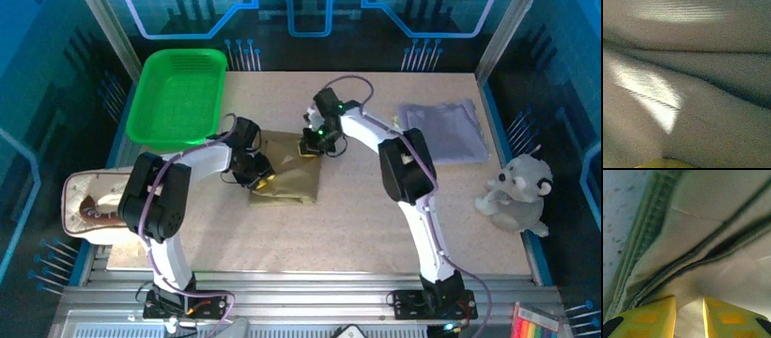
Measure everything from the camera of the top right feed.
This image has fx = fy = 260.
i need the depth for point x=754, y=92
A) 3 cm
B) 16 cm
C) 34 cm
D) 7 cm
D)
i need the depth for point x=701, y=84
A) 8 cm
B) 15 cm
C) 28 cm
A)
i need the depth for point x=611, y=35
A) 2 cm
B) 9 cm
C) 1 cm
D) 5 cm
B)
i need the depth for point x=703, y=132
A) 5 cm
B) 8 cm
B)
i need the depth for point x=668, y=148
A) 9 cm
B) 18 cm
A)
